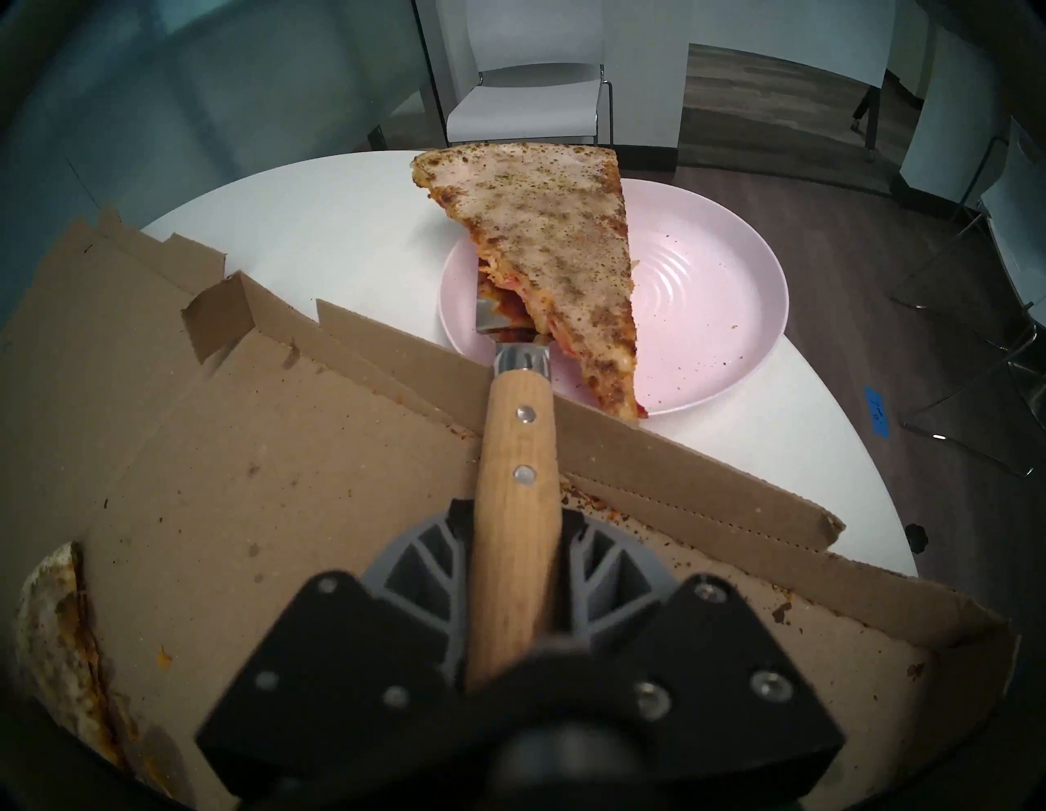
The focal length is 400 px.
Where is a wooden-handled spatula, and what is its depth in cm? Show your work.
Location: (514, 442)
Edges: (477, 480), (558, 482)
Span in the image = √((558 - 477)² + (482 - 480)²) = 81 px
True span ≈ 2.5 cm
Depth = focal length × true span / span in the image = 400 × 2.5 / 81 = 12.3 cm
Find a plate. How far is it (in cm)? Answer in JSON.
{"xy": [707, 295], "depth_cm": 21.7}
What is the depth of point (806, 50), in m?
1.533
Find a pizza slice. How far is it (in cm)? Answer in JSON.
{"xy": [544, 225], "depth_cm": 21.1}
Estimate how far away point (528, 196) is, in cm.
22.6
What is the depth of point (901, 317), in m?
1.088
